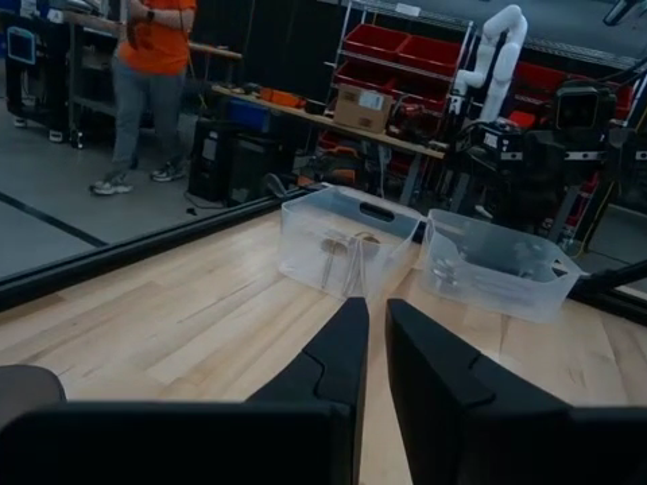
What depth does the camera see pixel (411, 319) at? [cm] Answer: 9.0
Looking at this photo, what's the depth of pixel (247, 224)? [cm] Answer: 65.6
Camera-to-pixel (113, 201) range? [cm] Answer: 282.7
